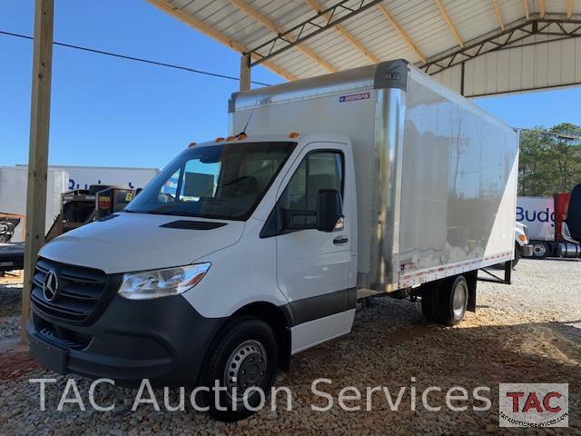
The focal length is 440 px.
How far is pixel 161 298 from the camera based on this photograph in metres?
2.92

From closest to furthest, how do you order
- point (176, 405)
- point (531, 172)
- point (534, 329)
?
point (176, 405), point (534, 329), point (531, 172)

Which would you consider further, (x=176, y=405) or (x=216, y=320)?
(x=176, y=405)

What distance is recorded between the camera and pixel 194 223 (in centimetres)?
344

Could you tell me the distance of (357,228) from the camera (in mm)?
4438

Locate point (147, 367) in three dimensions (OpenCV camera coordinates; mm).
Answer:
(-932, 974, 2896)

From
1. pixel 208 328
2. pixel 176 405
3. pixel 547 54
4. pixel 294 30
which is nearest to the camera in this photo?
pixel 208 328

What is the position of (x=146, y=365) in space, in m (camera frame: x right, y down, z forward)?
(-0.94, 0.96, 2.89)

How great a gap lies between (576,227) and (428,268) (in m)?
1.61

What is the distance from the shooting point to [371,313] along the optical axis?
7348 mm

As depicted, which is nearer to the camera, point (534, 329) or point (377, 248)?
point (377, 248)

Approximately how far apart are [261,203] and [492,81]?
52.2 feet

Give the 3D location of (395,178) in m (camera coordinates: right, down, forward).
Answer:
(1.04, -0.39, 4.39)

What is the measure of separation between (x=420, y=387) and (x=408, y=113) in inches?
108

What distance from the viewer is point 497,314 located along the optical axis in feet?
24.8

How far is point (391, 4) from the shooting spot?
1180 cm

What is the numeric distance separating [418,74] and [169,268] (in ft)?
10.9

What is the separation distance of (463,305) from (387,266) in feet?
10.5

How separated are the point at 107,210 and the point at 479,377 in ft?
26.4

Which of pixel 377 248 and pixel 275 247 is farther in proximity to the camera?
pixel 377 248

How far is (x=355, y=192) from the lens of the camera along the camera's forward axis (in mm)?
4395

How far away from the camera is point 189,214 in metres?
3.71

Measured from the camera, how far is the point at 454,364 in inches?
199
